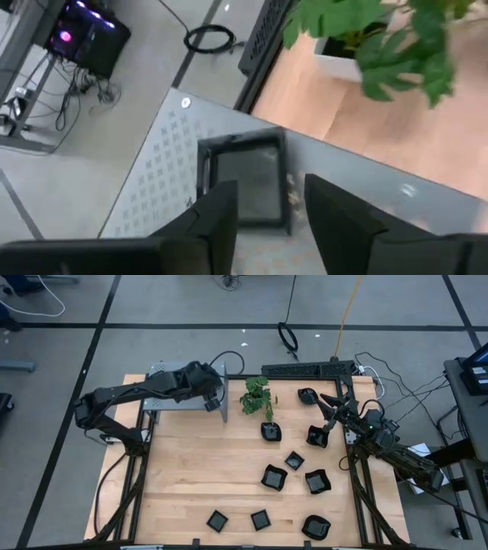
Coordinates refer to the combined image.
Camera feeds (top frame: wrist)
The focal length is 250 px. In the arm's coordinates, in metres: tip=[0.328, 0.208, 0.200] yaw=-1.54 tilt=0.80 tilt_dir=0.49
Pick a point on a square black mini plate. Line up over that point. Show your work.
Square black mini plate: pixel (244, 183)
Spot straight below the gripper: (297, 196)
Offset right in the image ≈ -0.036 m
Offset up in the image ≈ 0.010 m
Image right, in the arm's axes = (cos(yaw), sin(yaw)) = (cos(-1.54), sin(-1.54)) = (0.031, -1.000)
Image up, in the arm's axes = (-sin(yaw), cos(yaw)) = (1.000, 0.031)
Move = offset right · image right + offset up · image up = -0.036 · (0.031, -1.000) + 0.010 · (1.000, 0.031) = (0.009, 0.036) m
Goal = tip + move = (0.328, 0.208) + (0.009, 0.036) = (0.337, 0.244) m
Distance to move = √(0.009² + 0.036²) = 0.037 m
Already lined up (within 0.02 m)? 0.037 ≥ 0.02, so no
